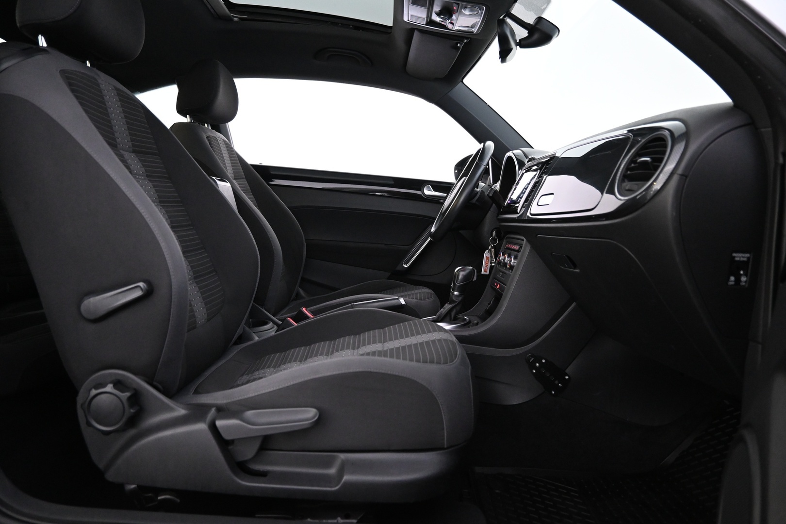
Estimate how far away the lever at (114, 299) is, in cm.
77.7
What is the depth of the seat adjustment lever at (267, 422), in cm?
76.9
